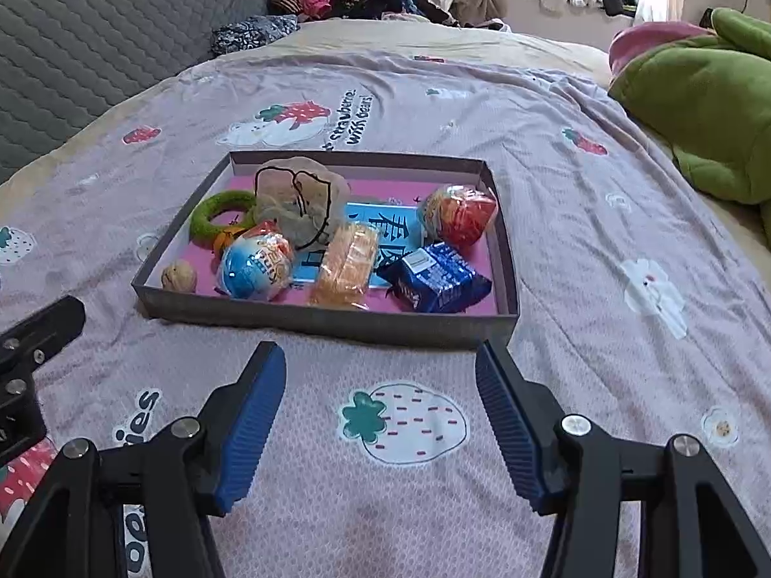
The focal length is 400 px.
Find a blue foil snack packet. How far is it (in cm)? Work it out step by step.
Position in the image: (432, 279)
Endpoints: (405, 256), (465, 307)
Size in the image = sqrt((465 - 405)^2 + (307 - 256)^2) = 79 px
Actual size ≈ 6.0 cm
Depth = focal length * actual size / size in the image = 400 * 6.0 / 79 = 30.4 cm
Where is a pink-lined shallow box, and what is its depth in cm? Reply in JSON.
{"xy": [378, 177], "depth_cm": 44.0}
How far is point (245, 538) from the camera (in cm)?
15.5
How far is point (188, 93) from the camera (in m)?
0.697
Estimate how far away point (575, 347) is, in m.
0.265
